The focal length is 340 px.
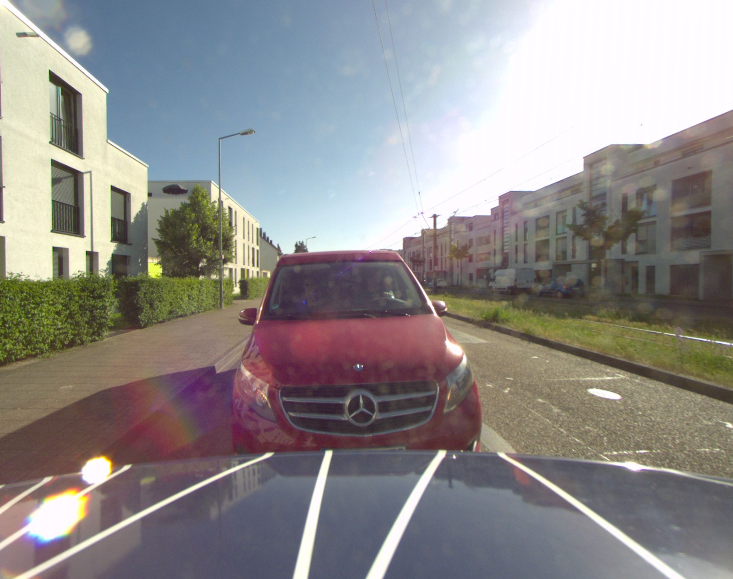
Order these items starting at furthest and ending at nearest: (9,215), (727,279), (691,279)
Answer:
(691,279) > (727,279) > (9,215)

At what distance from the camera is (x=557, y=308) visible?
59.5 feet

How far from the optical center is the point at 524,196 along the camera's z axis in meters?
47.2

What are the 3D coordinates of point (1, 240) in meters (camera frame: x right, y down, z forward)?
(-9.98, -1.32, 8.01)

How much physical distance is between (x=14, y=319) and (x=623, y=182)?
3893cm

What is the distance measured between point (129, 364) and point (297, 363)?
5.27 metres

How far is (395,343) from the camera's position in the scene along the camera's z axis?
2.78m

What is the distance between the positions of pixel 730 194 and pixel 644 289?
8.26m

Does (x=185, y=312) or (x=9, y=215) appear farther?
(x=185, y=312)

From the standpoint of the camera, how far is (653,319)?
13.5m

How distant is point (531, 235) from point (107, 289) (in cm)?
4512

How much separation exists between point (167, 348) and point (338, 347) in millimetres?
6438

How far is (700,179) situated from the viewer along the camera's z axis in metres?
26.8

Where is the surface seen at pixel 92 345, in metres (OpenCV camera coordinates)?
(-6.16, 1.25, 6.85)

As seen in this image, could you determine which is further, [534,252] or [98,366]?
[534,252]

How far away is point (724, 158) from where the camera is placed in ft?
78.8

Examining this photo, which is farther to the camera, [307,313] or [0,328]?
[0,328]

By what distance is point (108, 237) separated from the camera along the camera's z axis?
40.7ft

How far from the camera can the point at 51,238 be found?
963 cm

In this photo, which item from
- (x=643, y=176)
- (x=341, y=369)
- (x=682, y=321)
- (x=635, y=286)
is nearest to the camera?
(x=341, y=369)

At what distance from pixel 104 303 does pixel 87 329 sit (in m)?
0.67

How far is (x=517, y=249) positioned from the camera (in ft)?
153

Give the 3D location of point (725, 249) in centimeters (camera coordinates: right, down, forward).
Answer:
(2239, -254, 2407)
